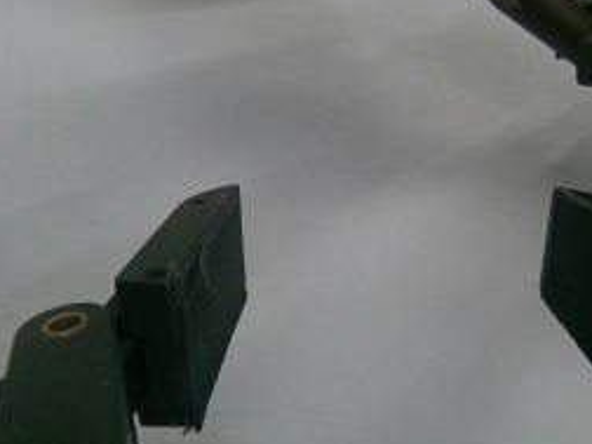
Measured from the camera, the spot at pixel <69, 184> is 16.5cm away.
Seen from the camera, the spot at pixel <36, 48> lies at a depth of 18.3cm.
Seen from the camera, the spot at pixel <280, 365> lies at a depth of 16.5cm.
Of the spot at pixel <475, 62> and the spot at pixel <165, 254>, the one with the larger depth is the spot at pixel <475, 62>.
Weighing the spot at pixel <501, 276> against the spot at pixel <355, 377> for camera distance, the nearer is the spot at pixel <355, 377>.
